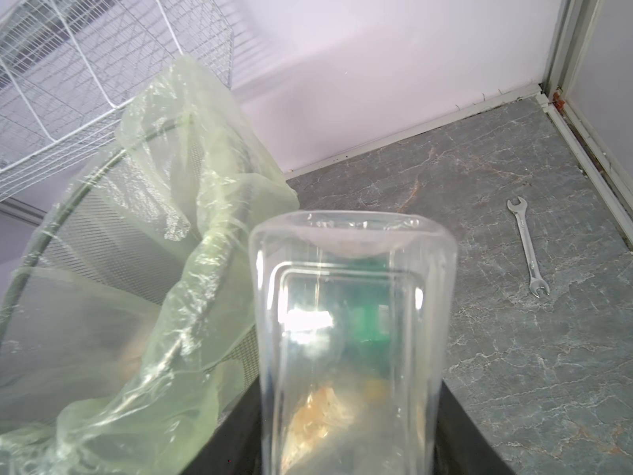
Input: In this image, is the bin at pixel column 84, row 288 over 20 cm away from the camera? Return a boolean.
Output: True
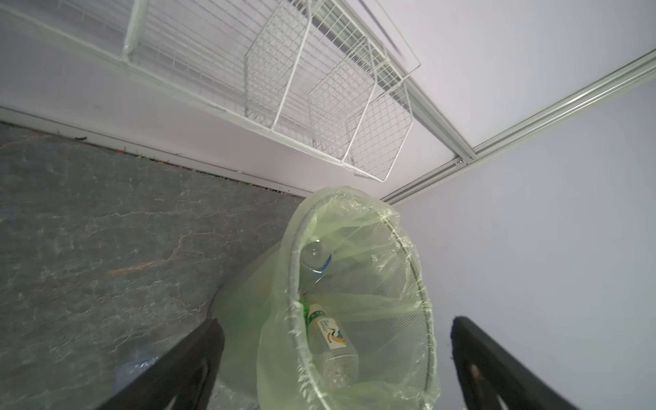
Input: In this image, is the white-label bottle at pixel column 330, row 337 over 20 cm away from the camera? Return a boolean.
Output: True
